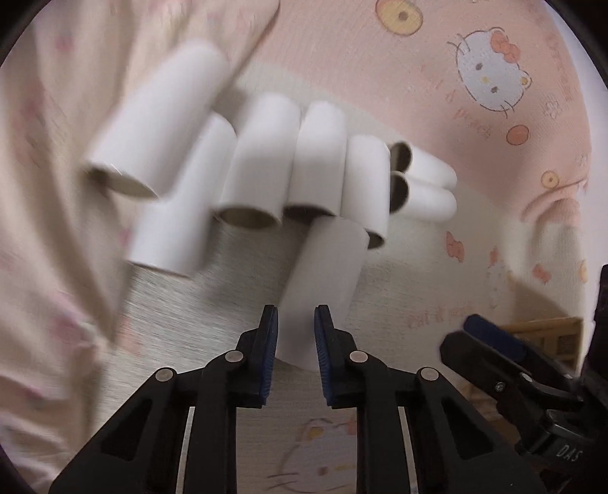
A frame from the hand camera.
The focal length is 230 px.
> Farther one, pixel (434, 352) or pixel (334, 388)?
pixel (434, 352)
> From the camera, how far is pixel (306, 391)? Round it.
around 16 cm
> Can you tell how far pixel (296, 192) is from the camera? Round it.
around 14 cm
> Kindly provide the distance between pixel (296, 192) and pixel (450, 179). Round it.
around 21 cm
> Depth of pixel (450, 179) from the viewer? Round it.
around 23 cm
